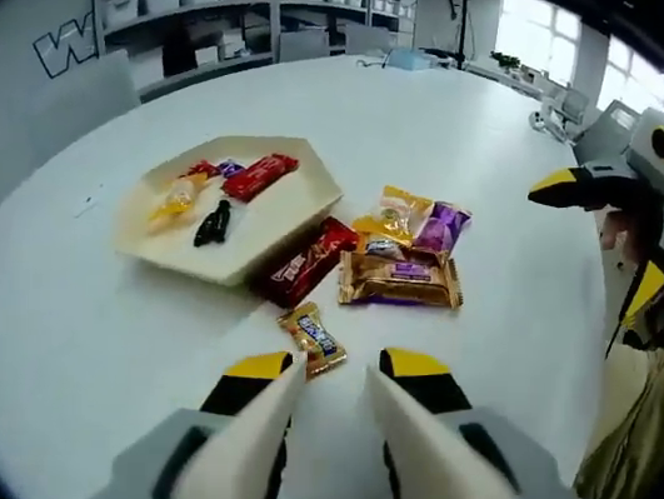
front-most of the small gold candy at pixel (311, 335), the spot at pixel (253, 359) ... spot at pixel (253, 359)
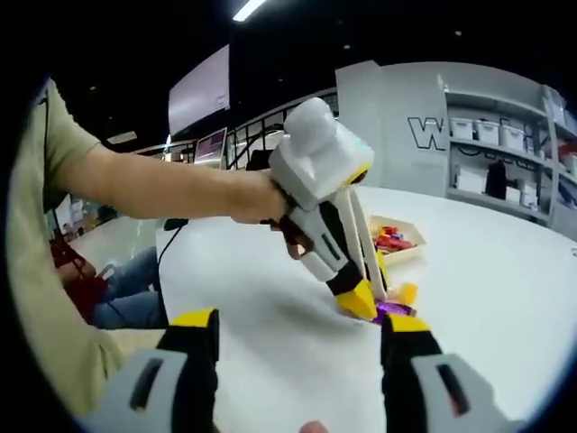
front-most of the spot at pixel (398, 196), the container at pixel (392, 242) ... container at pixel (392, 242)
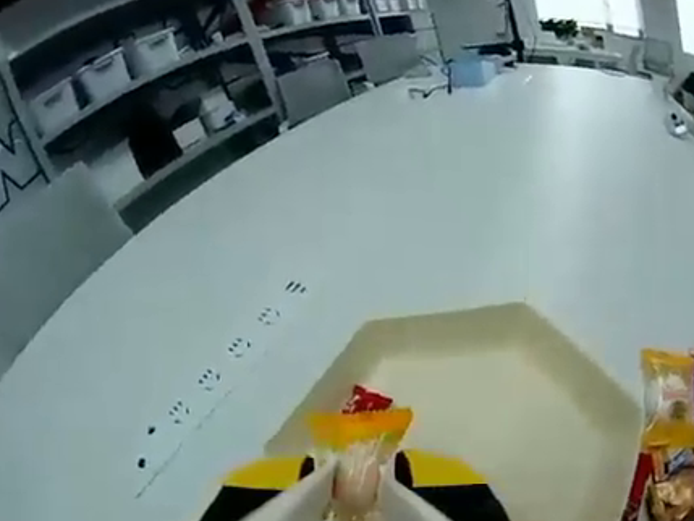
front-most of the yellow-and-orange wrapped snack at pixel (356, 474), the container stand grey shelves at pixel (181, 60) ... yellow-and-orange wrapped snack
